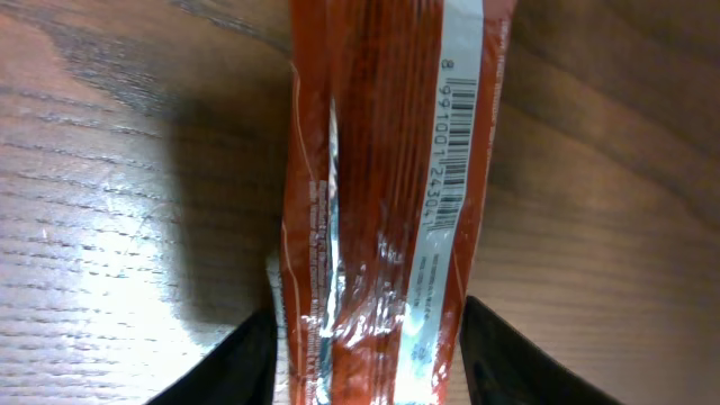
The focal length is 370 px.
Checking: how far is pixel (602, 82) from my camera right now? Pixel (602, 82) sits about 102 mm away.
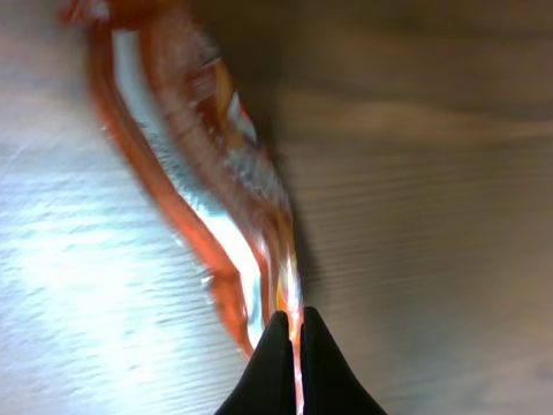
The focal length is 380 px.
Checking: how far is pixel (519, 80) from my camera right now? Pixel (519, 80) sits about 169 mm away.
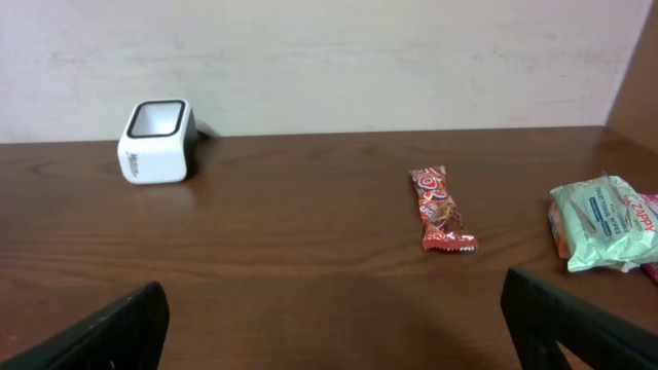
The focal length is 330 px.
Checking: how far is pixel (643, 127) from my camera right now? Pixel (643, 127) sits about 550 mm away.
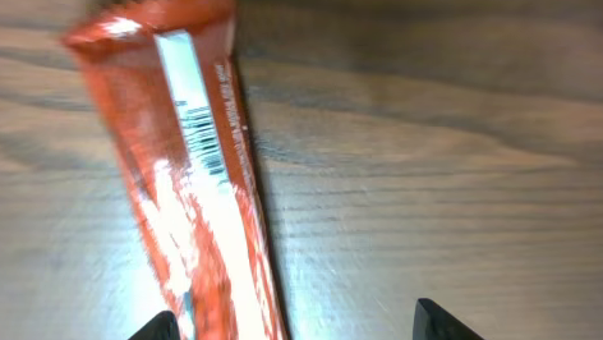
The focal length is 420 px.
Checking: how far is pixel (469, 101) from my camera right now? Pixel (469, 101) sits about 148 mm away.
